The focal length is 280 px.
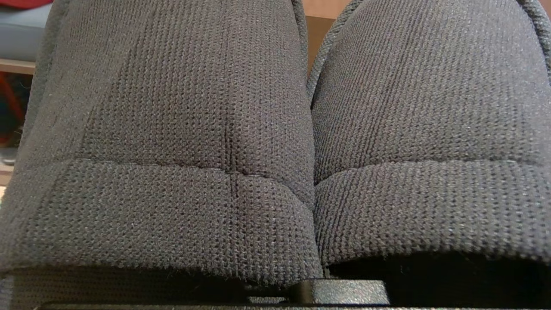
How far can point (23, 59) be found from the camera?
2.042 feet

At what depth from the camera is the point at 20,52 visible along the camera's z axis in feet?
2.02

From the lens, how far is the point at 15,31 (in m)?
0.59
